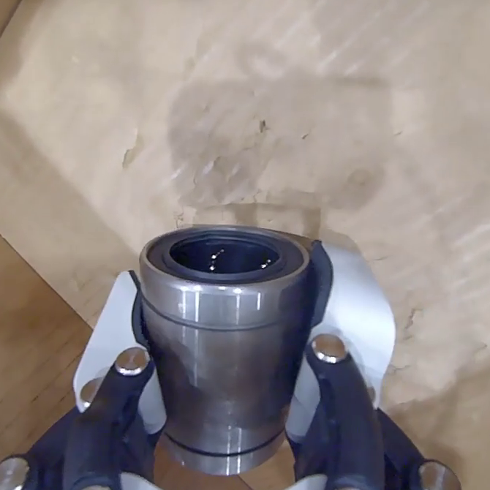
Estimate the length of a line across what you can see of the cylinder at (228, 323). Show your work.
True span ≈ 7.8 cm
Edges: (221, 227), (239, 472)
Span in the image = √((239 − 221)² + (472 − 227)²) = 246 px
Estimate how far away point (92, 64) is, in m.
0.116
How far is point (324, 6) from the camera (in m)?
0.094
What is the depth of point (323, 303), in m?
0.094
